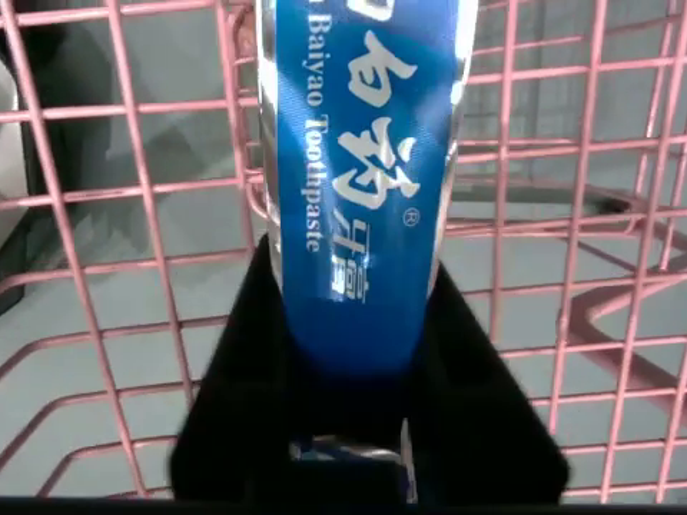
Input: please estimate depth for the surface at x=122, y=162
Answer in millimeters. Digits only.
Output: 707
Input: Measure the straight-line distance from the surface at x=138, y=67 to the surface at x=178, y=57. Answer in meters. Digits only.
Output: 0.062
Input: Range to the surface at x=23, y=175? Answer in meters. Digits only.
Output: 0.509
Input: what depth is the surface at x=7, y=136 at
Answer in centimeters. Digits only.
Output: 49.1
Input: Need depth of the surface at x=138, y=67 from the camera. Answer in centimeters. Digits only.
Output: 68.4
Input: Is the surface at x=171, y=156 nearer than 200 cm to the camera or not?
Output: yes
